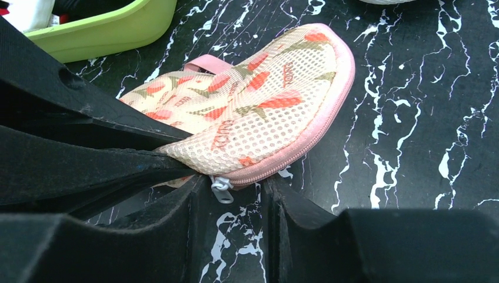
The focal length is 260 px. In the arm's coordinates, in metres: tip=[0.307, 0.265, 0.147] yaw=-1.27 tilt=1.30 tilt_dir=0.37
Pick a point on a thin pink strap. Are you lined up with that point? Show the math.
Thin pink strap: at (206, 62)
Where the gripper would land if lowered straight down: (235, 173)
Error right in the picture ≈ -0.054 m
Error up in the picture ≈ 0.156 m
Picture right, in the arm's axes = (cos(yaw), sin(yaw)) = (cos(-1.27), sin(-1.27)) = (0.296, -0.955)
Picture up, in the arm's axes = (-sin(yaw), cos(yaw)) = (0.955, 0.296)
Move = error right × picture right + error up × picture up = -0.054 × (0.296, -0.955) + 0.156 × (0.955, 0.296) = (0.133, 0.098) m
Target = tip + move = (0.307, 0.265) + (0.133, 0.098) = (0.440, 0.363) m
Distance to move = √(0.133² + 0.098²) = 0.165 m
Lined up (within 0.02 m)? 0.165 ≥ 0.02, so no
